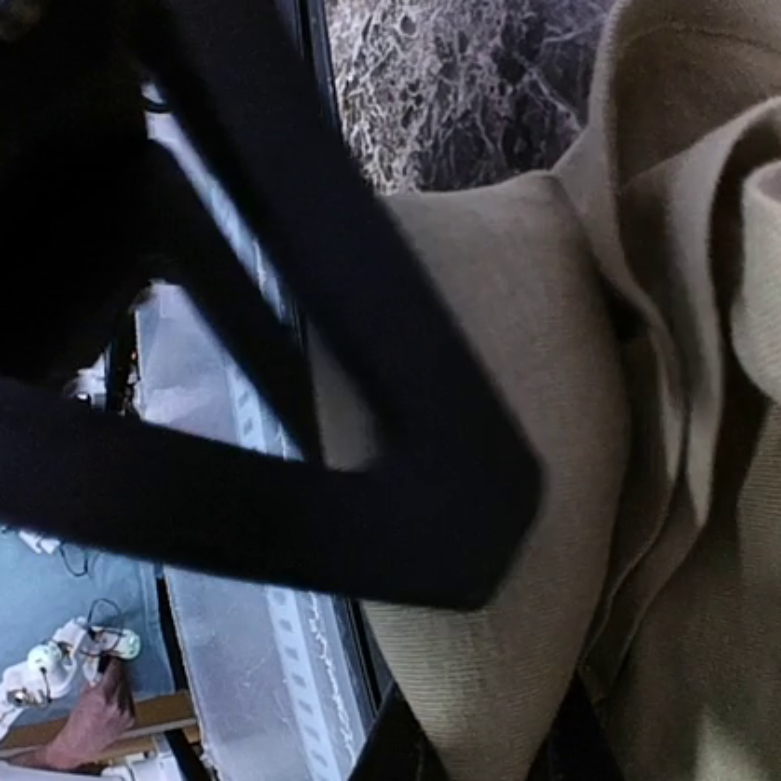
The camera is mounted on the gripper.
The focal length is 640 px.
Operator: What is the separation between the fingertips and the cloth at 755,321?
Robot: 71 mm
